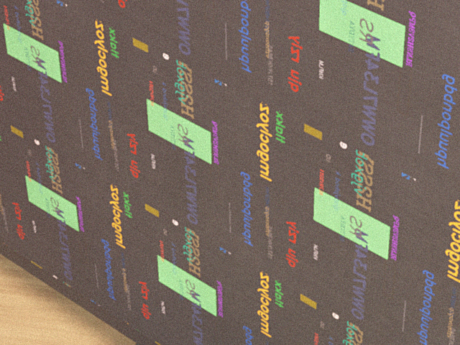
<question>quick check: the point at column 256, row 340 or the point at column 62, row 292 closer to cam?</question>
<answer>The point at column 256, row 340.</answer>
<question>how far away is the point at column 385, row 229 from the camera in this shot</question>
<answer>53.3 centimetres.</answer>
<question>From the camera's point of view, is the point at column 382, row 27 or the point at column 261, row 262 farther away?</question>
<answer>The point at column 261, row 262.</answer>
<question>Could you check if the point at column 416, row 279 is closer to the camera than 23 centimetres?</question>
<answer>No.</answer>
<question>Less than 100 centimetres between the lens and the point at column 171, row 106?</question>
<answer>Yes.</answer>
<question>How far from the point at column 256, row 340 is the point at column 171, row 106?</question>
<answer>12.0 centimetres.</answer>
